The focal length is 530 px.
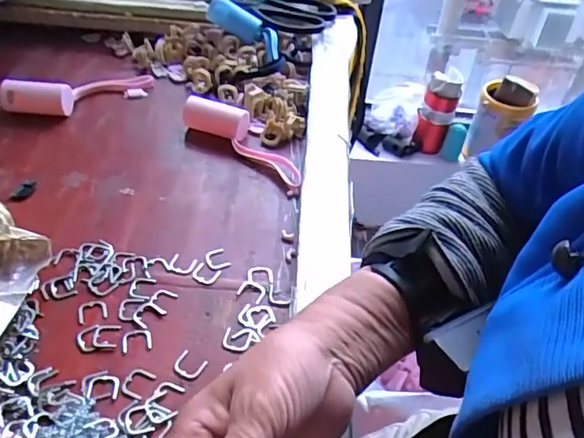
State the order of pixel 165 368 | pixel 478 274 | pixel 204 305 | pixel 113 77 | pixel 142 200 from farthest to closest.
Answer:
pixel 113 77, pixel 142 200, pixel 204 305, pixel 165 368, pixel 478 274

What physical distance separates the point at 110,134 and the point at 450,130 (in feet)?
3.071

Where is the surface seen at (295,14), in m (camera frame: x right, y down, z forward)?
(0.005, -0.258, 0.664)

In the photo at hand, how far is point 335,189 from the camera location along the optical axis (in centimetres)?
93.0

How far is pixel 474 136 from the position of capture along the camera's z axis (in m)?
1.243

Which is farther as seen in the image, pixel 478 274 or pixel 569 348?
pixel 478 274

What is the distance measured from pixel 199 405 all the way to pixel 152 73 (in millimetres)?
464

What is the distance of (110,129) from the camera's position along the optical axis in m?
0.533

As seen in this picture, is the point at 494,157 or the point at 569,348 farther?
the point at 494,157

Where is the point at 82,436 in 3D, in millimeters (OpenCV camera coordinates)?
(-122, 127, 309)

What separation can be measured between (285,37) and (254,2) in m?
0.086

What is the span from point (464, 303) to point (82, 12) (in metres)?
0.590

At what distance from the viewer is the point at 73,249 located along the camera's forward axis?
1.366ft

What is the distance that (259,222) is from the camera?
1.490 ft

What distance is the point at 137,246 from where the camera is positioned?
1.392 feet

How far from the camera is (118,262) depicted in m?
0.413

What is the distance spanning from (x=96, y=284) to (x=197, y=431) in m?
0.193

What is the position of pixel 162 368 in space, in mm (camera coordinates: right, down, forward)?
(-86, 99, 351)

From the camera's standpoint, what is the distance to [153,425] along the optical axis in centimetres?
32.2

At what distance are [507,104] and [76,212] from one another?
1036mm

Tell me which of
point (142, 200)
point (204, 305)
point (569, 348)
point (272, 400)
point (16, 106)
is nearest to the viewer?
point (569, 348)

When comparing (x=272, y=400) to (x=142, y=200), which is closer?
(x=272, y=400)

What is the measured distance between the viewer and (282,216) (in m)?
0.464
